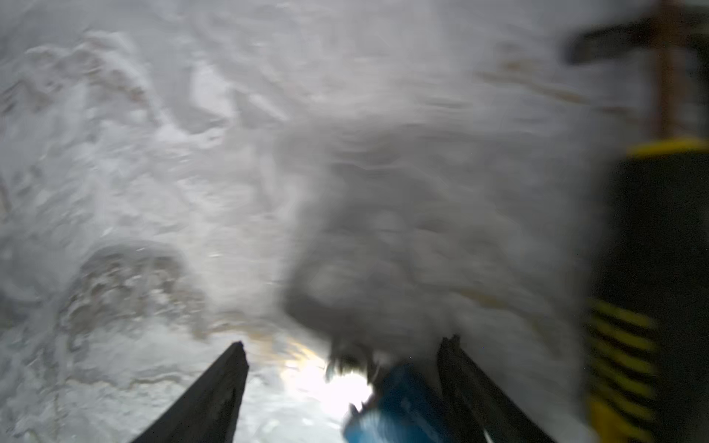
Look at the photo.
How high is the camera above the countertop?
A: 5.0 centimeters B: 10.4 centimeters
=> B
